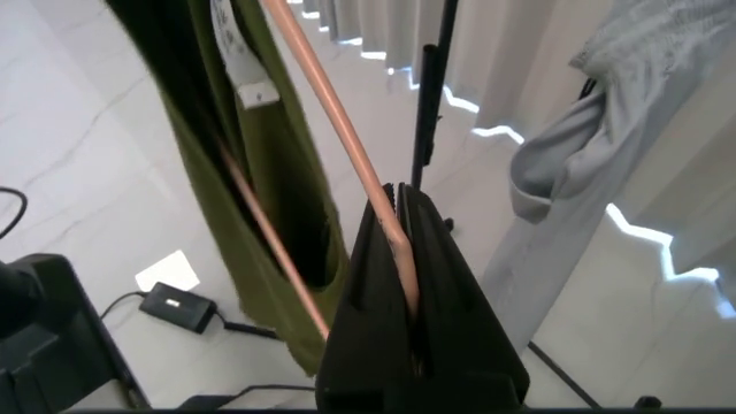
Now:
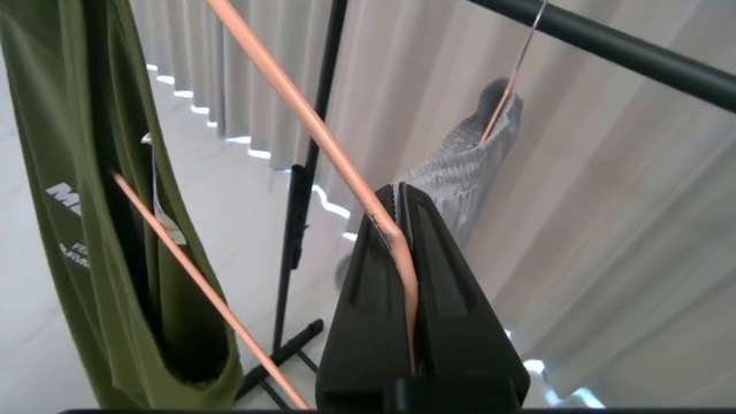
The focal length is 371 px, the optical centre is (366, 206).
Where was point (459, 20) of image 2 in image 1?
out of view
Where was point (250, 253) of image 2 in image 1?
[376, 157]
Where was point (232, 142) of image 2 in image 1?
[347, 44]
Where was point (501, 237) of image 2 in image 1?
[680, 116]
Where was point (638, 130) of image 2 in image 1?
out of view
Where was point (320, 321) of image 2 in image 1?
[450, 220]
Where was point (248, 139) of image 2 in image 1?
[360, 41]
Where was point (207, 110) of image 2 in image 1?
[318, 15]
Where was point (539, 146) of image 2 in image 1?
out of view
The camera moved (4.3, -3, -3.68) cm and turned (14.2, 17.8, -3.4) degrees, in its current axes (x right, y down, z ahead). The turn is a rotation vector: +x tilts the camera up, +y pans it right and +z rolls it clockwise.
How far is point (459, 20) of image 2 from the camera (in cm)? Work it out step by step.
Match in image 1: out of view, so can't triangulate
Depth ≈ 101.6 cm
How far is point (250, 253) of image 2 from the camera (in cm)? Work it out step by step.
Match in image 1: (376, 157)
Lens distortion: small
Without the rotation = (376, 157) rotated by (-14.2, -17.8, 3.4) degrees = (258, 247)
Shift in x = 258 - 250 = 8 px, too small to triangulate
Depth ≈ 144.3 cm
